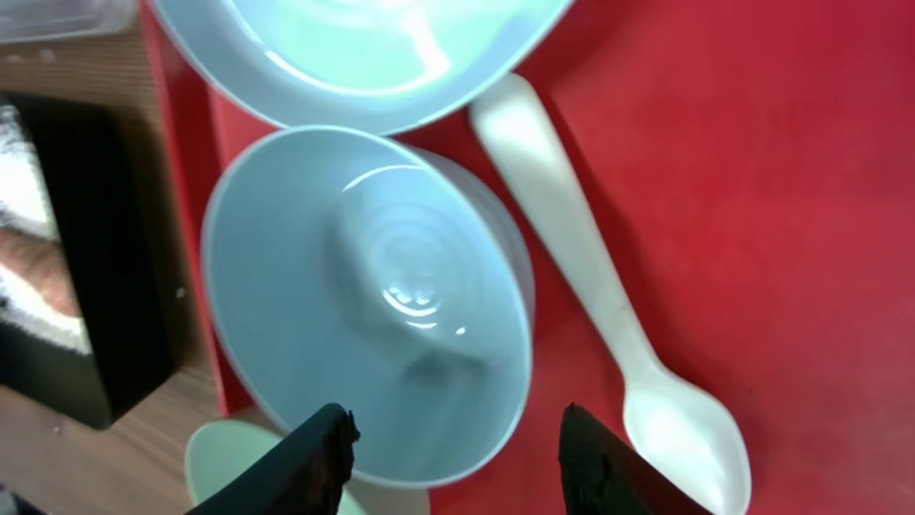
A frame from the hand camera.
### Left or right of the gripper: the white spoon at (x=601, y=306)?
Right

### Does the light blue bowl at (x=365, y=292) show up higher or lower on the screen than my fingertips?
Higher

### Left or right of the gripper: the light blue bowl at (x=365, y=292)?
Left

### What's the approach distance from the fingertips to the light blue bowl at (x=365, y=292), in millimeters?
99 mm

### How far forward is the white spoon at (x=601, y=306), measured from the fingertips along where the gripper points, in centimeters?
5.5 cm

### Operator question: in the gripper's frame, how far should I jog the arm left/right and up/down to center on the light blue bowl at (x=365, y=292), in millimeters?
37 mm left, 24 mm down

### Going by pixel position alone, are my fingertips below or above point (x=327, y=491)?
Above

